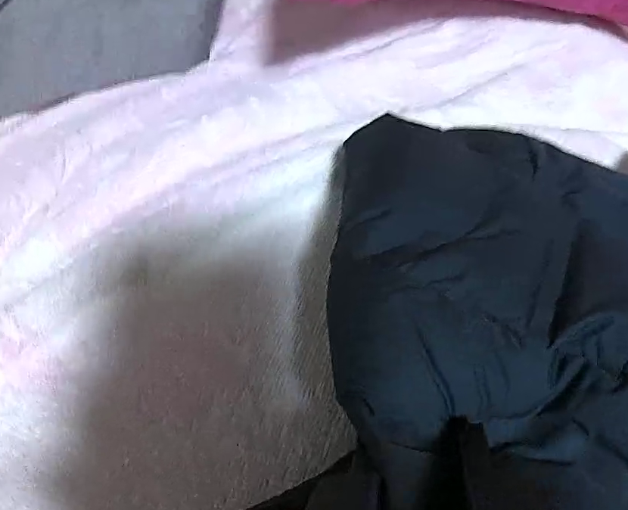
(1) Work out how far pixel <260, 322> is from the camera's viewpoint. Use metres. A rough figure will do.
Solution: ~0.17 meters
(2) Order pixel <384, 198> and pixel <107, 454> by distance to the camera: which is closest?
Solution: pixel <107, 454>
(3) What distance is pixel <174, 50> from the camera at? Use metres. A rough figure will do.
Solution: ~0.33 meters
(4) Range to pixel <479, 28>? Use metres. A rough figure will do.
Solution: ~0.34 meters
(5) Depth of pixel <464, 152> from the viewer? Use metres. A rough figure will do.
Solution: ~0.20 meters
